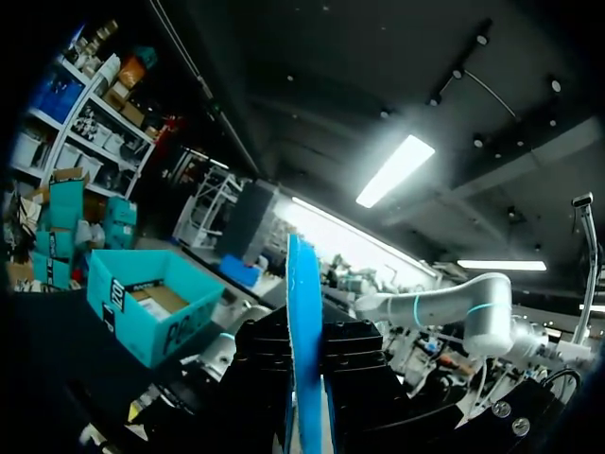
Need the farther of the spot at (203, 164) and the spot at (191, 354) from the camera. spot at (203, 164)
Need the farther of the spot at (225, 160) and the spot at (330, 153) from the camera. spot at (225, 160)
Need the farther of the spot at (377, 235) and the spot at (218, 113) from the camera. spot at (377, 235)
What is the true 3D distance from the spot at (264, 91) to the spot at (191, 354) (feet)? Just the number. 11.2
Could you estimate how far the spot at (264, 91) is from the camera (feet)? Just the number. 8.4
